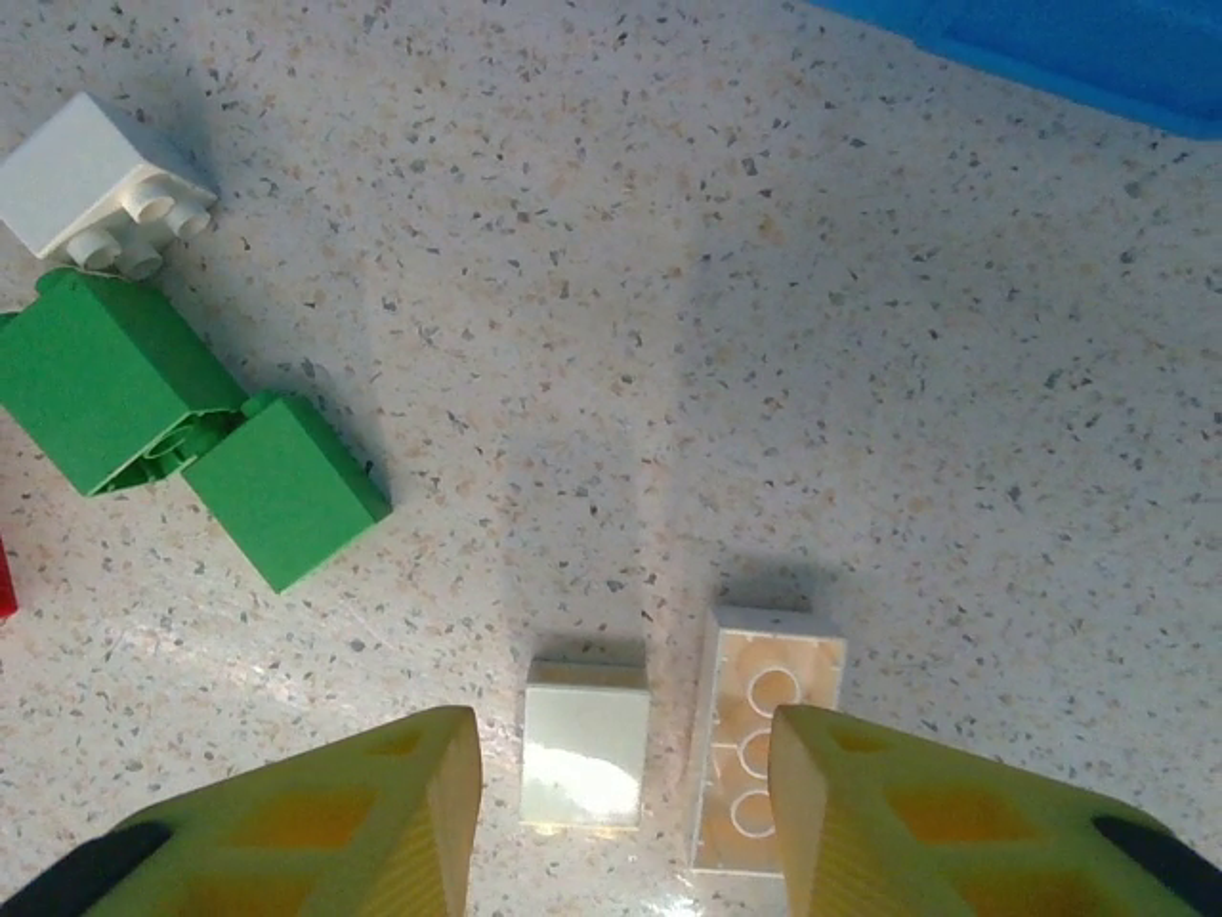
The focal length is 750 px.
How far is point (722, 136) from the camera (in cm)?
18.8
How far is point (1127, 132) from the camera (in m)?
0.191
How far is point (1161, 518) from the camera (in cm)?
20.3
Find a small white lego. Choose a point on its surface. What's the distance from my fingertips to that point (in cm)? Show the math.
Where the fingertips would meet: pixel (624, 743), depth ~ 9.3 cm
Small white lego: pixel (587, 746), depth ~ 18.9 cm
Ahead = object depth - fingertip depth = 18.9 - 9.3 = 9.6 cm
Right of the fingertips ~ -0.8 cm
Down from the fingertips ~ 3.6 cm
Total distance = sqrt(ahead**2 + right**2 + down**2) = sqrt(9.6**2 + (-0.8)**2 + 3.6**2) = 10.3 cm
